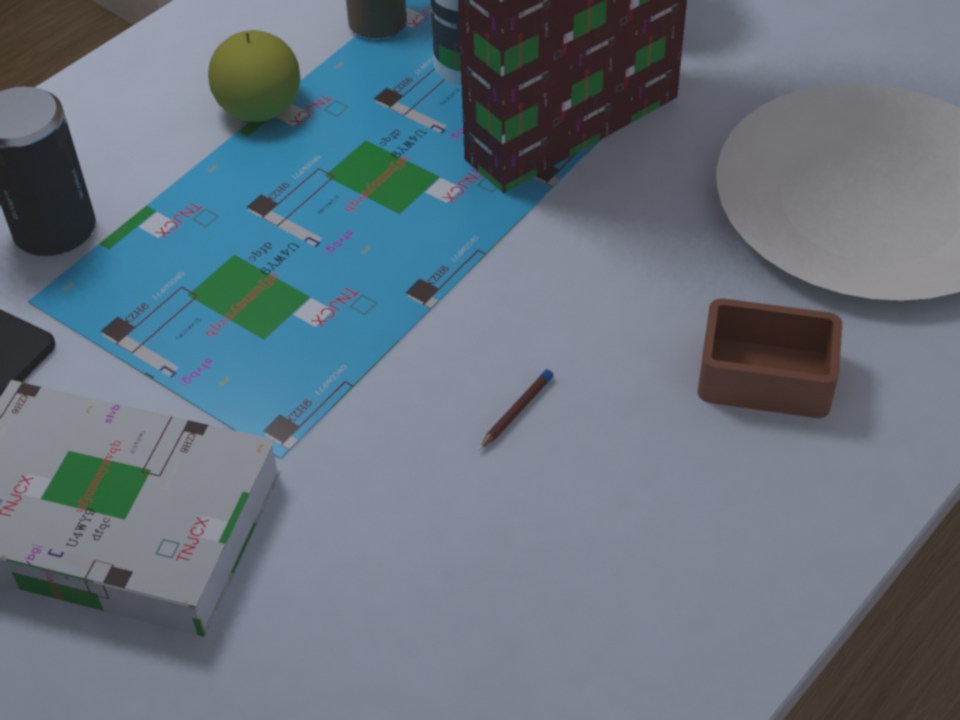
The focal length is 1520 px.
For this image, determine the depth of the can near [41, 175]. I need it in feet.
3.7
How much distance lies between the can near [41, 175] and the tray near [770, 358], point to point in feet?
1.8
Who's farther from the camera here, the point at [362, 112] or the pencil near [517, 407]?
point at [362, 112]
dist the plate near [850, 189] to the pencil near [517, 407] in feet?
1.1
